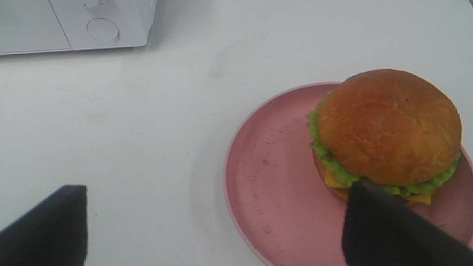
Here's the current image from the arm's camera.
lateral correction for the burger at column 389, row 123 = Right 13.0 cm.
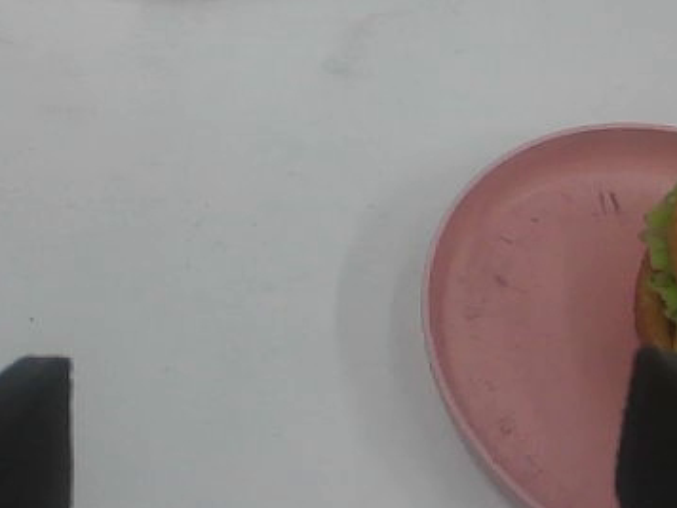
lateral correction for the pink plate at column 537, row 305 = Right 8.7 cm.
